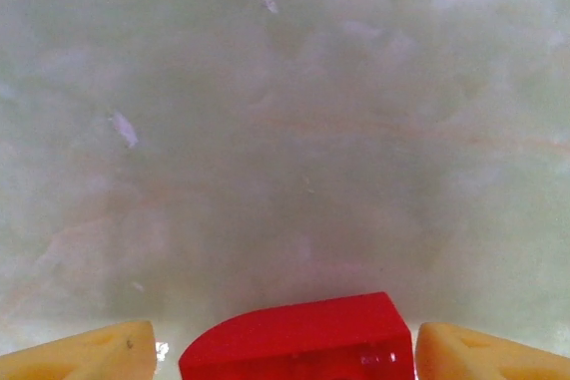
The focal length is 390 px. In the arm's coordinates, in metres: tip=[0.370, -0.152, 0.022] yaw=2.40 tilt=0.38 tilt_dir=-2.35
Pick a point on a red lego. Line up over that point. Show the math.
Red lego: pixel (299, 374)
Spot straight below the gripper: (285, 316)
Gap right in the image ≈ 0.003 m
Gap up in the image ≈ -0.007 m
Image right, in the arm's axes = (cos(yaw), sin(yaw)) = (cos(2.40), sin(2.40)) = (-0.737, 0.675)
Image up, in the arm's axes = (-sin(yaw), cos(yaw)) = (-0.675, -0.737)
Move = gap right × image right + gap up × image up = 0.003 × (-0.737, 0.675) + (-0.007) × (-0.675, -0.737) = (0.003, 0.007) m
Goal = tip + move = (0.370, -0.152) + (0.003, 0.007) = (0.373, -0.145) m
Length of the move = √(0.003² + 0.007²) = 0.008 m
Lined up before the move (within 0.02 m)? 0.008 < 0.02, so yes
